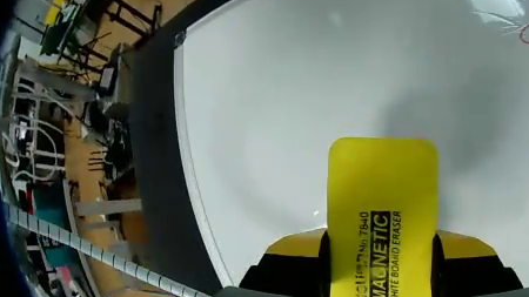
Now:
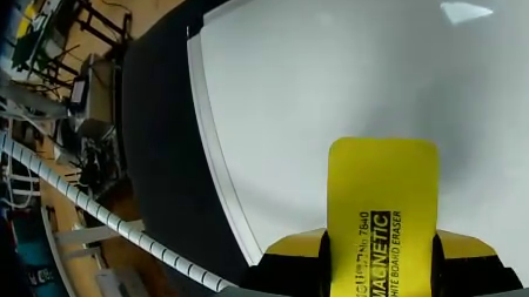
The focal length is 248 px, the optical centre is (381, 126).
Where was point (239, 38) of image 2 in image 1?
[207, 48]
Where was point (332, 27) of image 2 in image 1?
[272, 37]
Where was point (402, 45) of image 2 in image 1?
[328, 51]
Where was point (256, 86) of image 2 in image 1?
[213, 89]
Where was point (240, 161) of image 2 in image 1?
[198, 149]
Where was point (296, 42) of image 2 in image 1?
[244, 52]
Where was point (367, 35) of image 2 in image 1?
[298, 44]
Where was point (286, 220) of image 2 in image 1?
[223, 199]
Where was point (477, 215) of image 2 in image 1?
hidden
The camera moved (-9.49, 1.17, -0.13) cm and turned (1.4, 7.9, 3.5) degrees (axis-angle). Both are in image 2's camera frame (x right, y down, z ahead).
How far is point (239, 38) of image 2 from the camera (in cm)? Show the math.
In image 1: (207, 48)
Lens distortion: too large to triangulate
Estimated depth: about 18.9 cm
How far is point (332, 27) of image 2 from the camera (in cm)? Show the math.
In image 1: (272, 37)
Lens distortion: too large to triangulate
Estimated depth: about 19.6 cm
